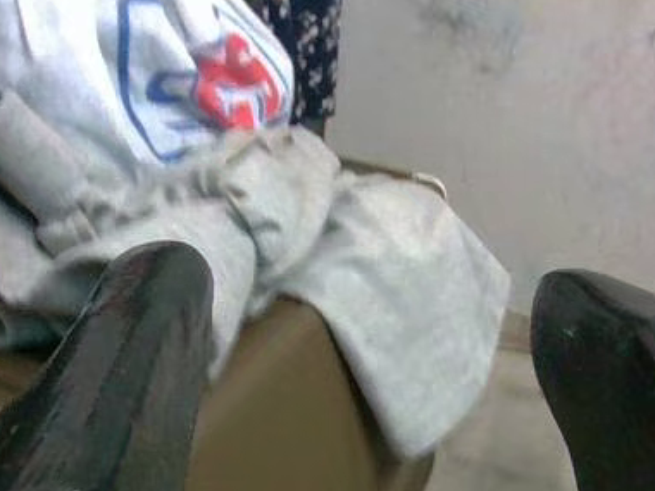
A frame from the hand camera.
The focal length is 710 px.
(1) Roughly how far is the spot at pixel column 211, row 118 from the spot at pixel column 361, row 293 in the actual scene? Answer in a sentence.
Solution: I'd say 6.0 inches.
(2) What's the z-distance of the spot at pixel column 595, row 379 from the camera? Tell me briefly.
Solution: Roughly 3.3 inches.
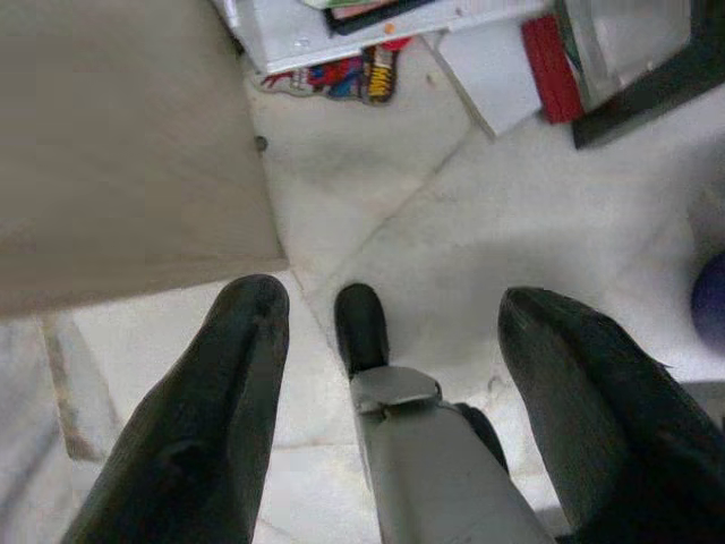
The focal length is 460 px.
(3) Roughly how far is the spot at pixel column 269, row 138 from the spot at pixel column 308, row 402 in the actual scene? Answer in a sentence.
Solution: I'd say 15.0 inches.
(4) What's the z-distance of the spot at pixel column 436, row 415 from the camera? Tell me briefly.
Solution: Roughly 11.5 inches.
